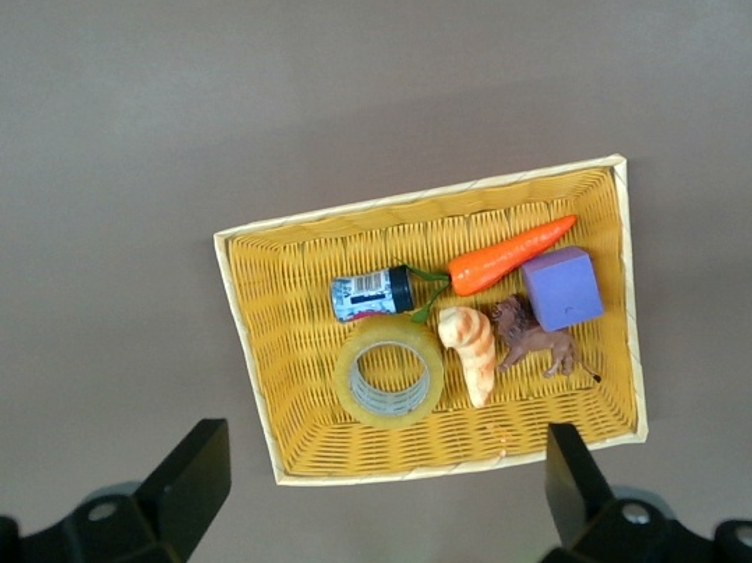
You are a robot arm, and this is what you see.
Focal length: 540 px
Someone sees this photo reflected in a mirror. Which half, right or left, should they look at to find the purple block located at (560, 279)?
Left.

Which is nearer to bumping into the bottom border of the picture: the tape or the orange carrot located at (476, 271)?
The tape.

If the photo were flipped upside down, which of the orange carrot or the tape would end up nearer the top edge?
The tape.

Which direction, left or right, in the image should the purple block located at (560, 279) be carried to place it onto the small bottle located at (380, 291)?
Left.

